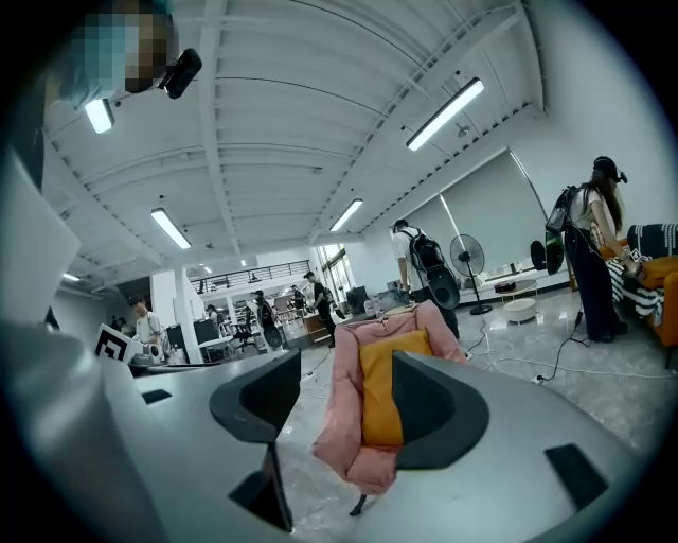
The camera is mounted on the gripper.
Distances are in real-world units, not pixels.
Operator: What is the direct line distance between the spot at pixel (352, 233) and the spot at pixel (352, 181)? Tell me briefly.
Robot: Best guess: 2.67 metres.
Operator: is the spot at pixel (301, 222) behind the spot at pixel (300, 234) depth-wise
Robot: No
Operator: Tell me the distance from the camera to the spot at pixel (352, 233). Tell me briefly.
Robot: Looks like 5.21 metres.
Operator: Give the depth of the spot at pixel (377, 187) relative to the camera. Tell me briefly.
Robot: It's 3.04 metres away.
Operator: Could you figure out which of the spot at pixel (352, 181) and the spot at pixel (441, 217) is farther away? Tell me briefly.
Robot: My answer is the spot at pixel (441, 217).
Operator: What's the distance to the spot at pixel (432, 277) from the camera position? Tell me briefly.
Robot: It's 1.52 metres away.
